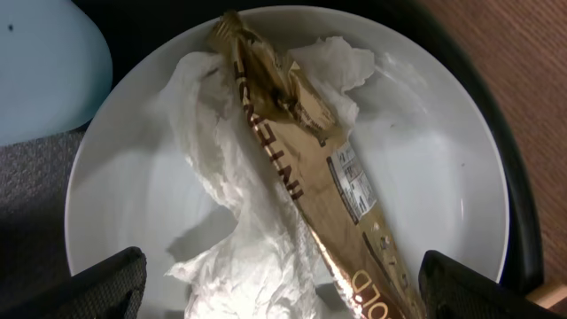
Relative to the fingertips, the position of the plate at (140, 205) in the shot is higher.
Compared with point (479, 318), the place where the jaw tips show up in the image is higher.
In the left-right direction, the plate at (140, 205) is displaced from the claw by 2.7 inches left.
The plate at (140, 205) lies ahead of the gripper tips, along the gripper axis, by 1.7 inches.
